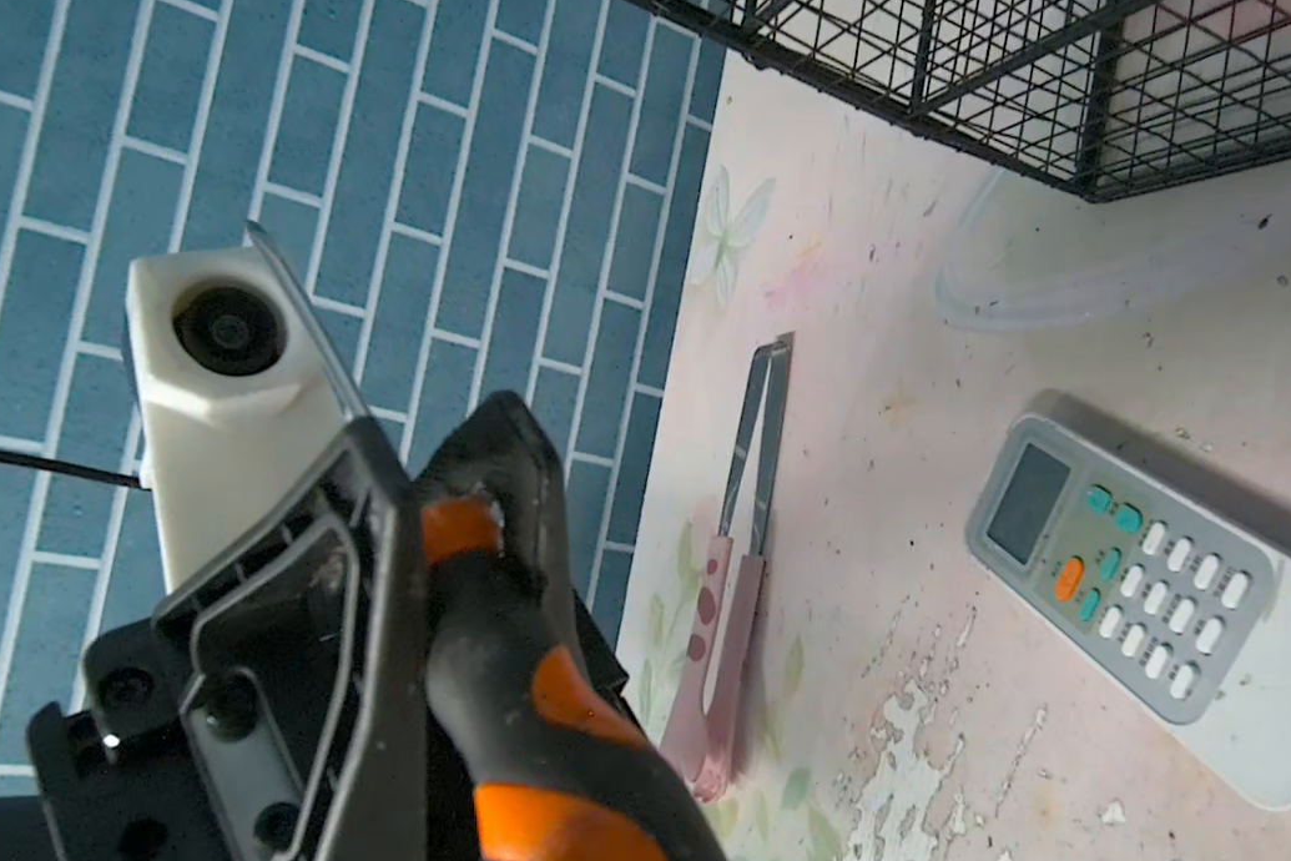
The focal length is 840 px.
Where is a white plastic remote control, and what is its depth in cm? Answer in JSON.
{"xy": [1267, 663], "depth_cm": 21.3}
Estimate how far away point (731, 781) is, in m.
0.46
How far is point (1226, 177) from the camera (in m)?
0.26
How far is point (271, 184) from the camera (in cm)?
57.4
